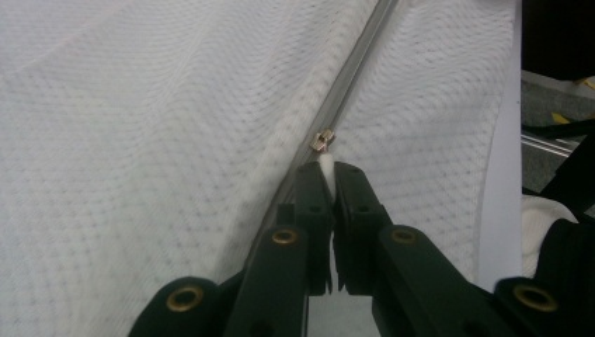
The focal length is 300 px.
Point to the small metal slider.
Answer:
(320, 141)

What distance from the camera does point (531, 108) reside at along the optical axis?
44.42 inches

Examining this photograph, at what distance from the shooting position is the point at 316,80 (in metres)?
0.132

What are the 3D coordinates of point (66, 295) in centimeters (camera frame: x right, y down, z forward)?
(-9.6, 5.3, 12.6)

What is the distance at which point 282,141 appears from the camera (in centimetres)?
11.6

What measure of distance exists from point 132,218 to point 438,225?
143mm

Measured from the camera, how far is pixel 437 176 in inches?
5.60

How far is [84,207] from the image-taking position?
0.147 meters

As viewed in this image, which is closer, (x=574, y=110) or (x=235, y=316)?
(x=235, y=316)

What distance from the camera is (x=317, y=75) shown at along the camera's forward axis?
0.134 m

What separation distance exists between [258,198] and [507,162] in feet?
0.520

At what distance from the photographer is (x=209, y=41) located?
0.208 meters

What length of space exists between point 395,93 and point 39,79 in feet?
0.701

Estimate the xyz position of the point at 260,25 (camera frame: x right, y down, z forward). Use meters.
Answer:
(-0.026, -0.103, 0.220)

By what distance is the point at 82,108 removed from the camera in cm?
17.9

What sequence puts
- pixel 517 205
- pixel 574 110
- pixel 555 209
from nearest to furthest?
1. pixel 517 205
2. pixel 555 209
3. pixel 574 110

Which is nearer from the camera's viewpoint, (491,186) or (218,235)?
(218,235)

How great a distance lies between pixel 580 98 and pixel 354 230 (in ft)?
5.143
